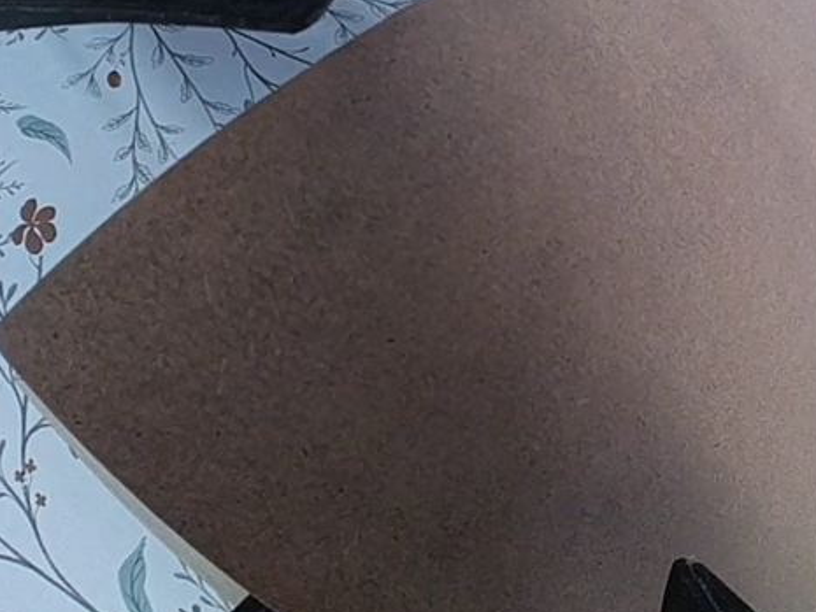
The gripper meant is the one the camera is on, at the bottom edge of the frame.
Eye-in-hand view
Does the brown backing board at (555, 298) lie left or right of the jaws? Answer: Right
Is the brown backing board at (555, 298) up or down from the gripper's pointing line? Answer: Up
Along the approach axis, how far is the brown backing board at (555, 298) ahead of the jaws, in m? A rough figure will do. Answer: 0.04 m
